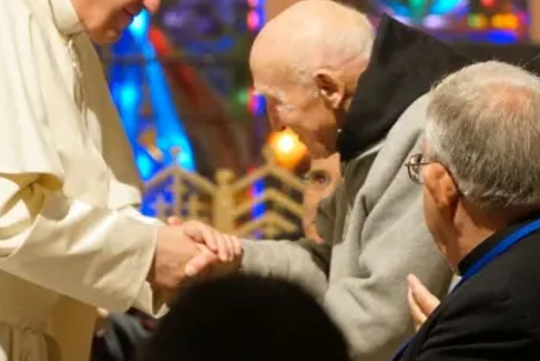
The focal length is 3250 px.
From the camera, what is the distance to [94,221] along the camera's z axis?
24.1 feet

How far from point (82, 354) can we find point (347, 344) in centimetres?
444

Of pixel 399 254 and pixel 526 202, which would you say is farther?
pixel 399 254

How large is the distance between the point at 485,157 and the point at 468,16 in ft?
46.0

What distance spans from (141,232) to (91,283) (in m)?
0.21

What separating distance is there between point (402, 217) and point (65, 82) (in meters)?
1.11

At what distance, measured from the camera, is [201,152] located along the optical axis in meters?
19.3

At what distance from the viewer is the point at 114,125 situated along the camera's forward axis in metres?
8.32

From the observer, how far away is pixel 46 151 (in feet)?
23.9

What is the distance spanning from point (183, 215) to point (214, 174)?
1807 millimetres

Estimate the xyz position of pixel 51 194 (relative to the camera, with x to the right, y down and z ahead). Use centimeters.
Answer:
(-49, 3, 734)

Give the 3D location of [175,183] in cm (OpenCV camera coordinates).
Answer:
(-51, 2, 1748)

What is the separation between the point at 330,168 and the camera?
10050mm

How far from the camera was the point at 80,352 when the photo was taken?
318 inches

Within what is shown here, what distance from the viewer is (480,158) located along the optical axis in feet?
19.0

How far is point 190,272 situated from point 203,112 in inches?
480

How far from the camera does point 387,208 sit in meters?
7.10

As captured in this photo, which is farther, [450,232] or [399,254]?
[399,254]

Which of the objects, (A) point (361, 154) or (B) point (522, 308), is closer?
(B) point (522, 308)

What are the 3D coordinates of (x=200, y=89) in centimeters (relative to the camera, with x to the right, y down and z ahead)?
(-42, -55, 1973)

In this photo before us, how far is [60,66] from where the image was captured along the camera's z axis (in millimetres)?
7828
